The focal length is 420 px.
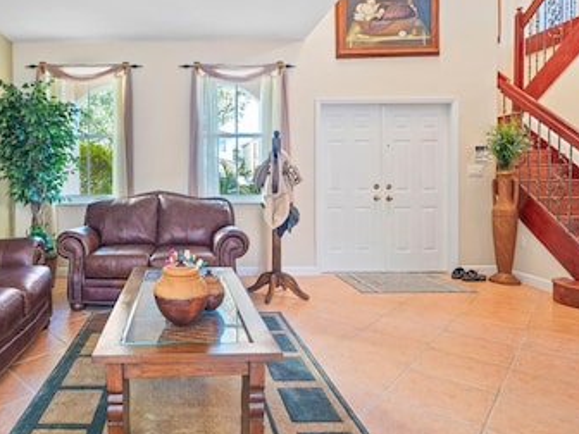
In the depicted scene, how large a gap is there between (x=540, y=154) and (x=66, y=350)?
5.24 m

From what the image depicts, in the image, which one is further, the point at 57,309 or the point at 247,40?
the point at 247,40

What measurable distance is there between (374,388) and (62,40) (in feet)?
14.7

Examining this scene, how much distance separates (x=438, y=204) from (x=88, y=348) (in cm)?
424

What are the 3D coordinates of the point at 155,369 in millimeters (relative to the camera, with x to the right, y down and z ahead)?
(-519, 573, 1546)

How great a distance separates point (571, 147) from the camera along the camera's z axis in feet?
16.2

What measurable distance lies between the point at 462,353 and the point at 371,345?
542 mm

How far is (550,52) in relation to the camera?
20.5ft

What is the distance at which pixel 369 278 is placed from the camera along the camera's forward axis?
16.5 feet

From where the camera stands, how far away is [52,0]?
3141 millimetres

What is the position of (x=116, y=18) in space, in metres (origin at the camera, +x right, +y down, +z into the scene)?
(-1.71, -1.96, 3.66)

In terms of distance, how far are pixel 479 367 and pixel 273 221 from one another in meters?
1.92

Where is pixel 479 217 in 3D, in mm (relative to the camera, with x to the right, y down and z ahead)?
(2051, -32, 5494)

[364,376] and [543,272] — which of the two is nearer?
[364,376]

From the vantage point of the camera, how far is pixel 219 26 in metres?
4.19

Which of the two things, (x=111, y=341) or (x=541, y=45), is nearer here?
(x=111, y=341)

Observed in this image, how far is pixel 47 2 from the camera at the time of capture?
3.16 metres

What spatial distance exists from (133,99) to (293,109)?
1.86 meters

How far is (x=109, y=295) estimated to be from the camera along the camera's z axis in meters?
3.38

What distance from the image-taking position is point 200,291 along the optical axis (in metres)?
1.84

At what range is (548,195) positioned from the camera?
5.26 meters

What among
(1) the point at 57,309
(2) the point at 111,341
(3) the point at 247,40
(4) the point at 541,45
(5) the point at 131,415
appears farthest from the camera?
(4) the point at 541,45

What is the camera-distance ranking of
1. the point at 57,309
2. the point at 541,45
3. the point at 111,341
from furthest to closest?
the point at 541,45
the point at 57,309
the point at 111,341
